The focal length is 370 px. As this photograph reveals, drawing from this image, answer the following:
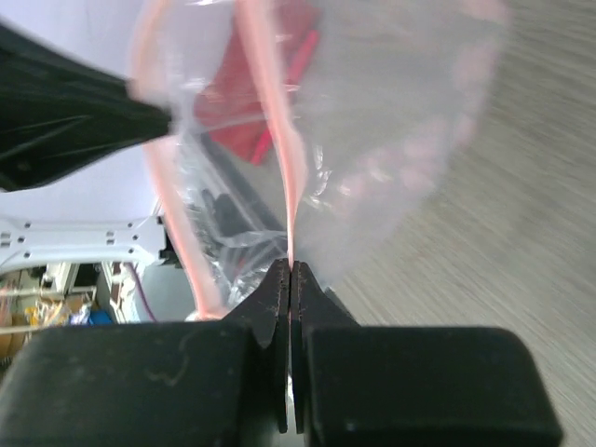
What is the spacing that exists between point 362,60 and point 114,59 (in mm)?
438

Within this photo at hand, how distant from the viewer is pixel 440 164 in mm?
377

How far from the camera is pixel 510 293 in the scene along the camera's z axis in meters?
0.33

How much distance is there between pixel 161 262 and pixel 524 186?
439 millimetres

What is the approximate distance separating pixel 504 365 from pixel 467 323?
0.36 meters

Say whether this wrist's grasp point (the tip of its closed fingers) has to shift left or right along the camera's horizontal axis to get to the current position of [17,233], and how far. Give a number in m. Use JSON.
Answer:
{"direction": "left", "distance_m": 0.319}

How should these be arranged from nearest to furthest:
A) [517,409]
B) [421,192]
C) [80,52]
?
[517,409]
[421,192]
[80,52]

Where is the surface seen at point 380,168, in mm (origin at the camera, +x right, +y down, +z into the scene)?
(94, -64, 423)

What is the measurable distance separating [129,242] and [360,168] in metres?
0.31

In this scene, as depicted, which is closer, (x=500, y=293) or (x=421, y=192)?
(x=500, y=293)

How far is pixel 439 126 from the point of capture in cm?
38.0

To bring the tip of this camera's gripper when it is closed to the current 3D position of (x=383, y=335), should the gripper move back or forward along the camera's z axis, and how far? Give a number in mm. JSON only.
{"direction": "back", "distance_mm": 115}

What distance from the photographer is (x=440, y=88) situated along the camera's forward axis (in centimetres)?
37.6

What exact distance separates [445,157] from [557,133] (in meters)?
0.10

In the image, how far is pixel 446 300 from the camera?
367mm

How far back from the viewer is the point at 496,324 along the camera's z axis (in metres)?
0.33

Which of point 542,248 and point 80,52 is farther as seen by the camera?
point 80,52

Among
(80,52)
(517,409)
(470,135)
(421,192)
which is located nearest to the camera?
(517,409)

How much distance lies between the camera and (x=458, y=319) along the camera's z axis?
0.36 meters

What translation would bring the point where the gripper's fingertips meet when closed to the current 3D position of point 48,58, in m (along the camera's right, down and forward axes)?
(-0.103, -0.087, 0.002)

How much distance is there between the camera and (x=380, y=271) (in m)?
0.42

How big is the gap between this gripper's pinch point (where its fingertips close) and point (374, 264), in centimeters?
29.6

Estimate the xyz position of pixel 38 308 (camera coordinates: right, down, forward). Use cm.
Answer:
(-247.8, 81.4, 342.7)

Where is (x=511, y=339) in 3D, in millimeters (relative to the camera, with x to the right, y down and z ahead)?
(20, 11, 35)

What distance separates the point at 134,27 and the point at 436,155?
533 millimetres

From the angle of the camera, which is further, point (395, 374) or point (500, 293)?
point (500, 293)

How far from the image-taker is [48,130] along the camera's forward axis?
16.0 centimetres
